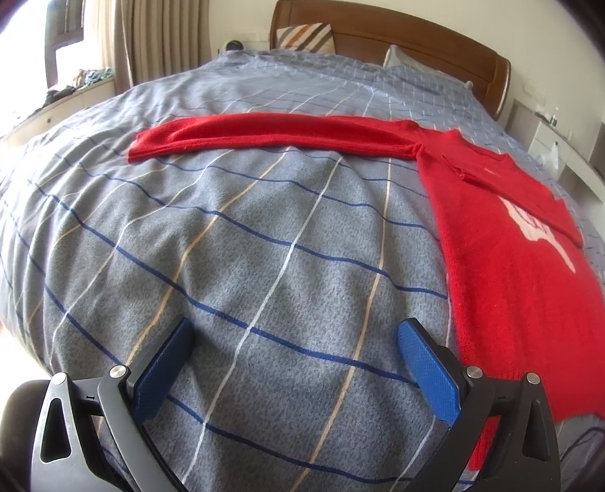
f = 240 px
Q: The spot at pixel (276,124) farther than the spot at pixel (162,355) by (mm)? Leave out the unit.
A: 153
Q: Need depth of the spot at pixel (333,195) from the camera. (Unit: mm) Leave out the unit.
A: 163
Q: From where this photo was taken, how far away is the spot at pixel (243,255) (mm)? Leave out the unit.
A: 120
Q: From where the camera sits, does the spot at pixel (298,209) lie nearer than the spot at pixel (373,131)? (Y/N)
A: Y.
Q: What's the range from the camera to the spot at pixel (93,232) (mm)? Leave out the unit.
A: 112
